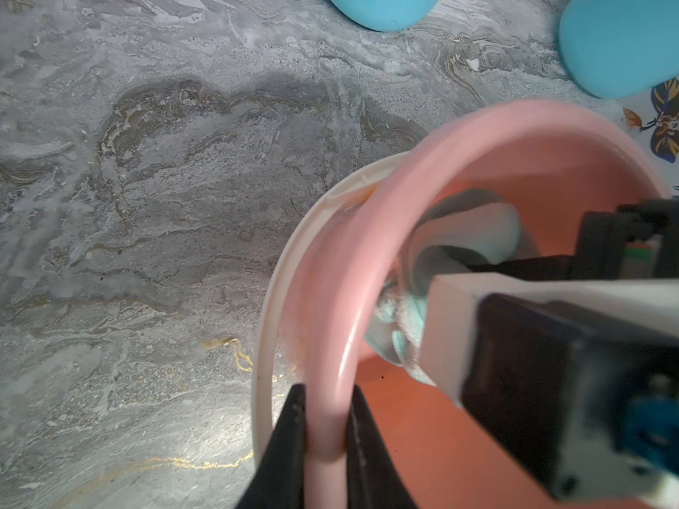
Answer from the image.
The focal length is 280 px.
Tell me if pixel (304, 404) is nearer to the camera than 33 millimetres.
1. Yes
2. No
2

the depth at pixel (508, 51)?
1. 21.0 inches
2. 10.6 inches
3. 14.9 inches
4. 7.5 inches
3

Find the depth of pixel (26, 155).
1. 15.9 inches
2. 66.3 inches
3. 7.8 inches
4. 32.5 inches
3

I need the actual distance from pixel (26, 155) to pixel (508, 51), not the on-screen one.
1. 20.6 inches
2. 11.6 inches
1

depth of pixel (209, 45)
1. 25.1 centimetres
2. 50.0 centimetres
1

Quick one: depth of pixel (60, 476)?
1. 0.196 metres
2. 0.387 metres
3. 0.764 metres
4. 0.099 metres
1

